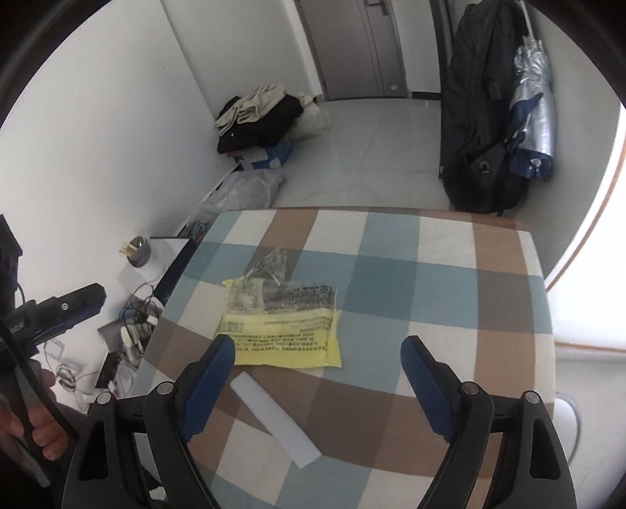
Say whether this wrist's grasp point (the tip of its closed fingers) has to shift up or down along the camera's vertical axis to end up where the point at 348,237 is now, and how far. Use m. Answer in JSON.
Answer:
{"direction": "up", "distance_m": 0.074}

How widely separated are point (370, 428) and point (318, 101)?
8.662ft

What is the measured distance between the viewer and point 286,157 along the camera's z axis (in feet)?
4.347

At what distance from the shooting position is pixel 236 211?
0.354 m

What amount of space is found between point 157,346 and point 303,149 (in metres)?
1.419

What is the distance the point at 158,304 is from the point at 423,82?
2.511 meters

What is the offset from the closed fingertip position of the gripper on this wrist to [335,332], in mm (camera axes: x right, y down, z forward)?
(13, 16, 77)

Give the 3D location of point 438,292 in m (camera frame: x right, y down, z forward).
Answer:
(0.109, 0.019, 0.203)

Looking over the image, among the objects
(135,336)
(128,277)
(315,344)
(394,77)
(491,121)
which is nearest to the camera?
(315,344)

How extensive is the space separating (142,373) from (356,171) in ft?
3.730

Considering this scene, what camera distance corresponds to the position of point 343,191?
1017 mm

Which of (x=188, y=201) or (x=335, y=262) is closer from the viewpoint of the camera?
(x=335, y=262)

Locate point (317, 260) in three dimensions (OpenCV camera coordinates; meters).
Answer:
(-0.002, -0.012, 0.259)

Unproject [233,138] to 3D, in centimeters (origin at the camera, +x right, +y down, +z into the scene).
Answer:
(-42.2, -65.9, 100.6)

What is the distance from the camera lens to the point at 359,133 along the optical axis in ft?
4.464

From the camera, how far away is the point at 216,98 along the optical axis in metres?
1.021

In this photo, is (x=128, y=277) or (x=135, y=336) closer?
(x=135, y=336)

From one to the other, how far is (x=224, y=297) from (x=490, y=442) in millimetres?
300

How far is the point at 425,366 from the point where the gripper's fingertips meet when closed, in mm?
62

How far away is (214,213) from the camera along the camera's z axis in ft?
3.096

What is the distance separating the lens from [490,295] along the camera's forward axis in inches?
7.22

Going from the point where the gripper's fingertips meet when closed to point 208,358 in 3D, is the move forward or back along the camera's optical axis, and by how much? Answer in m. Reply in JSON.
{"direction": "back", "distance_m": 0.043}

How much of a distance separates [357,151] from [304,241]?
1.154 meters

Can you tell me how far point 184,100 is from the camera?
826 mm

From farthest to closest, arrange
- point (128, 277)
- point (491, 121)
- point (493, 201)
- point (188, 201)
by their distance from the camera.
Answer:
point (188, 201) → point (128, 277) → point (493, 201) → point (491, 121)

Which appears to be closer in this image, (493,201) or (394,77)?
(493,201)

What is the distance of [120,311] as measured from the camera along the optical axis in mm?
717
